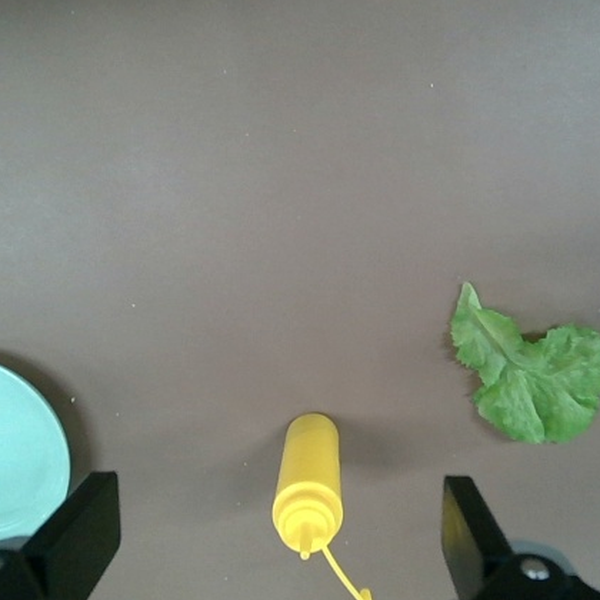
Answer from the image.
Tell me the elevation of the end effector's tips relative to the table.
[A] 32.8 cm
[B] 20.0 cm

A

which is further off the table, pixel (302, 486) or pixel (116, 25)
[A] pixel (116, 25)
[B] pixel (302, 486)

B

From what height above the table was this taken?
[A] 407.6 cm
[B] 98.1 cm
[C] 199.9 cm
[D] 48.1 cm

D

